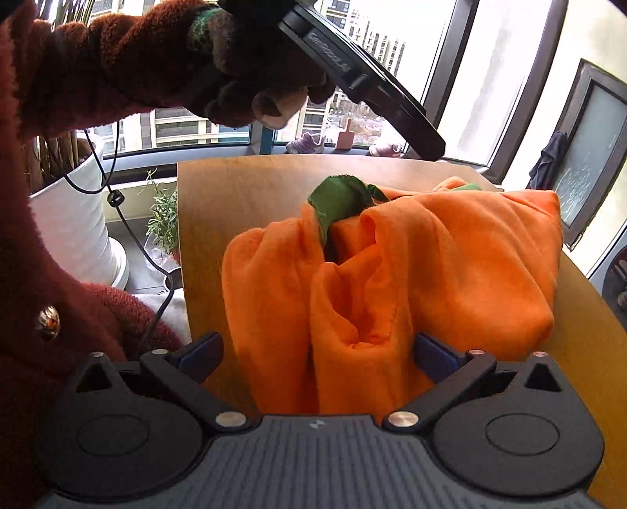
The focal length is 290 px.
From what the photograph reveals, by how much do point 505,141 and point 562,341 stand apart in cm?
161.3

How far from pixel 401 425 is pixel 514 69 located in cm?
195.1

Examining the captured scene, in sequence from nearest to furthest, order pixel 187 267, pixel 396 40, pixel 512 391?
pixel 512 391, pixel 187 267, pixel 396 40

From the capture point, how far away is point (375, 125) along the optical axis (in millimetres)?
1146

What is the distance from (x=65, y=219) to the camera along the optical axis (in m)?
0.562

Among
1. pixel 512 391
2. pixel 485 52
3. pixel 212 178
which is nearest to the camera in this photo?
pixel 512 391

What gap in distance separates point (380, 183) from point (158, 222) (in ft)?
2.316

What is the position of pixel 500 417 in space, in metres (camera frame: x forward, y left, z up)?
(0.051, -0.042, -0.035)

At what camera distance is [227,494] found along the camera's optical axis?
3.9cm

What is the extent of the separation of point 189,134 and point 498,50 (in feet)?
5.789

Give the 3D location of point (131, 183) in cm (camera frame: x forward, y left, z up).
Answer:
(89.1, 68.0, 30.0)

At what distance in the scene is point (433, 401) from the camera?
6.3 cm

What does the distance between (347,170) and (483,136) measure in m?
1.625

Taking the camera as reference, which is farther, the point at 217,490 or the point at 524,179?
the point at 524,179

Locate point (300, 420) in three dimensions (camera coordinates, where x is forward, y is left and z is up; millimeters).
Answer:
(57, 4, -34)

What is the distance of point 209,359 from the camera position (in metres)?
0.113

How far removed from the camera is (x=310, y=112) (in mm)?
1030

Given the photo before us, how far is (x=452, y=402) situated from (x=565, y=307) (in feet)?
1.200

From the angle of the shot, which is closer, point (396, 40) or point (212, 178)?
point (212, 178)

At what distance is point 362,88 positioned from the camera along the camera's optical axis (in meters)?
0.122

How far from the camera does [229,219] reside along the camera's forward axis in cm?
27.1

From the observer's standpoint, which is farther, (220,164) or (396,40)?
(396,40)

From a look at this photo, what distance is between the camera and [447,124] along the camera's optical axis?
1.469 m
